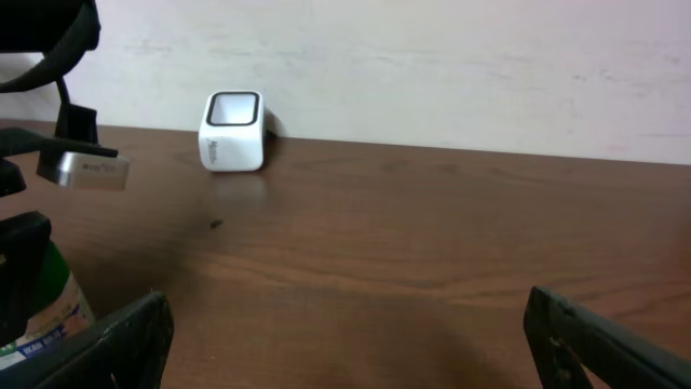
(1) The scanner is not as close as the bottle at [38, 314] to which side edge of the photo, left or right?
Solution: left
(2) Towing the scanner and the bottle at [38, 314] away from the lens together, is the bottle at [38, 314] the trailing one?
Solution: yes
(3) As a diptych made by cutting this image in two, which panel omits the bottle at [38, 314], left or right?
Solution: right
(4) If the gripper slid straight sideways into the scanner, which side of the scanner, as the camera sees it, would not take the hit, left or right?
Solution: left
